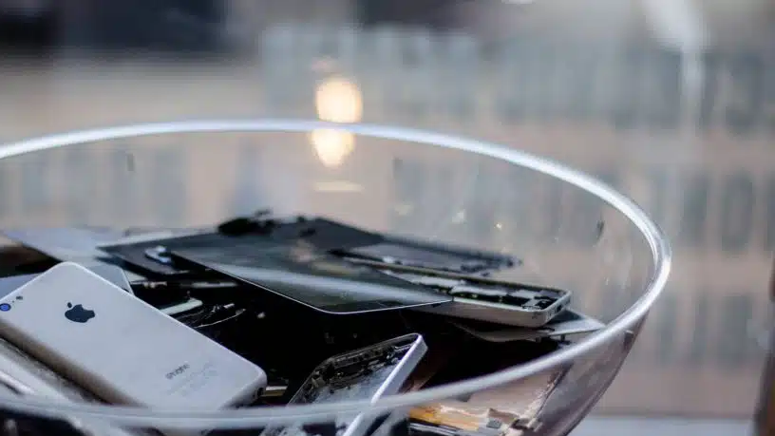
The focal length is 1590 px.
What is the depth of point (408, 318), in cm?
69.6
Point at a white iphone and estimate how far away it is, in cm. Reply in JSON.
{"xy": [122, 346], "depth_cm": 65.9}
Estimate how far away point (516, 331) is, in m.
0.699
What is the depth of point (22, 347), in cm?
66.4
